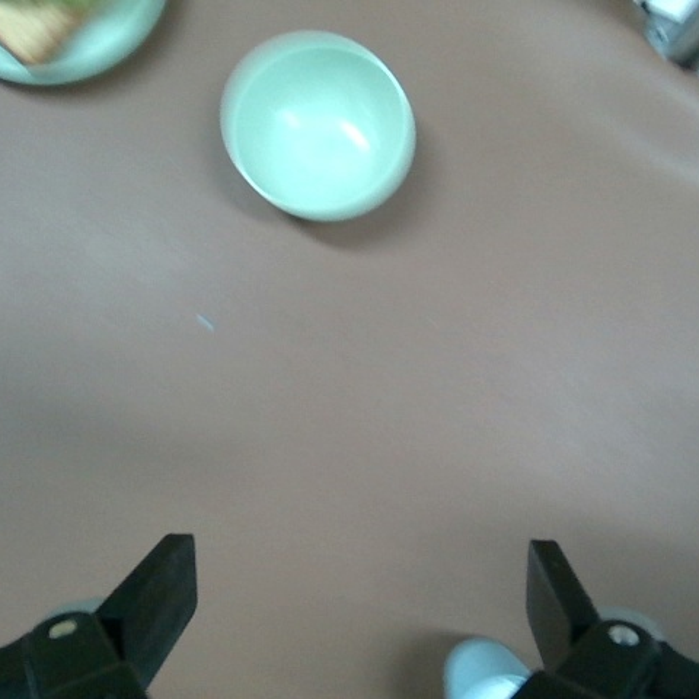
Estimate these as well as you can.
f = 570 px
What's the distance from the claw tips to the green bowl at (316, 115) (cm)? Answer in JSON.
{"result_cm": 38.7}

